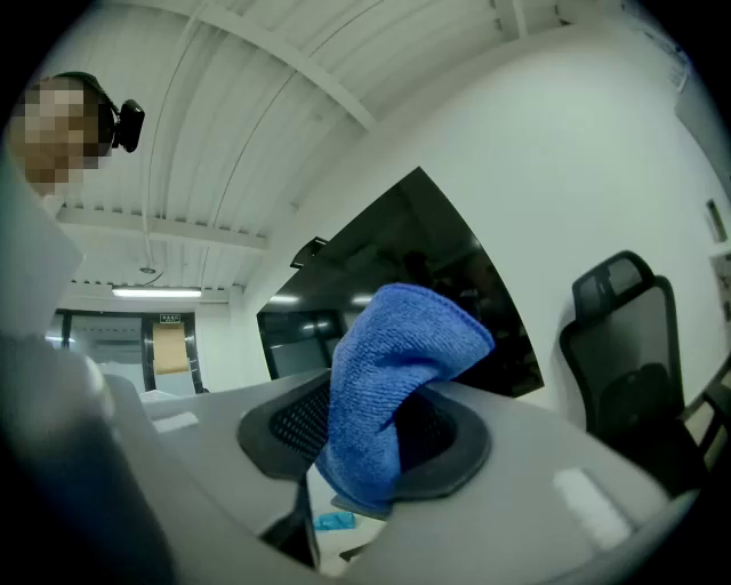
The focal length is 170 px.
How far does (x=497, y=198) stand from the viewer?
68.2cm

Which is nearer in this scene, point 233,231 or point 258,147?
point 258,147

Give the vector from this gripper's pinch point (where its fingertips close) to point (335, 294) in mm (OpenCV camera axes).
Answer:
(-119, -32, 531)

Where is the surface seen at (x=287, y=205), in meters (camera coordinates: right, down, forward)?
(-0.898, -0.921, 1.695)

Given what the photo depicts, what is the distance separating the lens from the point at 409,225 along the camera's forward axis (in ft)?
1.593

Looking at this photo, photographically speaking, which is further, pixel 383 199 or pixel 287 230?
pixel 287 230

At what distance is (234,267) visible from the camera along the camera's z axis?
2.218 m

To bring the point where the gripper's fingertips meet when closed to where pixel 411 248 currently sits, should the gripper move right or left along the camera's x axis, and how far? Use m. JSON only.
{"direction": "right", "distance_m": 0.129}

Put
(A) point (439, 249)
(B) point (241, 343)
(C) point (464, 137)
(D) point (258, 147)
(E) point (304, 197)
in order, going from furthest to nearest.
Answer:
(B) point (241, 343), (E) point (304, 197), (D) point (258, 147), (C) point (464, 137), (A) point (439, 249)

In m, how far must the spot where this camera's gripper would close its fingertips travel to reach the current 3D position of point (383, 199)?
0.560

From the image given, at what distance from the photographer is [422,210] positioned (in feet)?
1.524

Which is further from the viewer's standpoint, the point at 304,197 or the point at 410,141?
the point at 304,197

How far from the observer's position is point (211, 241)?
4.651ft

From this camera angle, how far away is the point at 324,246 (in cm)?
68.6

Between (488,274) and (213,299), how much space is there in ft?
11.801

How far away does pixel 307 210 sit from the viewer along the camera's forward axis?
5.067ft

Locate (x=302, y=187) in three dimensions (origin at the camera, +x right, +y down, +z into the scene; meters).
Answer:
(-0.691, -1.044, 1.581)

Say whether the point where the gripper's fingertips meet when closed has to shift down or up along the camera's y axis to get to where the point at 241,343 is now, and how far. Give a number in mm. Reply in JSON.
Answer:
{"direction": "down", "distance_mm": 864}

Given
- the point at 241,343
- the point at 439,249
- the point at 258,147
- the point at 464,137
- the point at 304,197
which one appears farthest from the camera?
the point at 241,343

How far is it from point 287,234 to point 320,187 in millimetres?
630

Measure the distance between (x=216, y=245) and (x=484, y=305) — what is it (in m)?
2.294

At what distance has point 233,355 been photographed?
7.781 ft

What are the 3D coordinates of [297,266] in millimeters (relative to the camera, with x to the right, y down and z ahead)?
(-399, -123, 923)

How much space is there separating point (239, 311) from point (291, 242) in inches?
74.40

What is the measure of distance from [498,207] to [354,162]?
1.111 meters

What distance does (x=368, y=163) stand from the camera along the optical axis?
44.85 inches

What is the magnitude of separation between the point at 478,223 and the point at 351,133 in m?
1.346
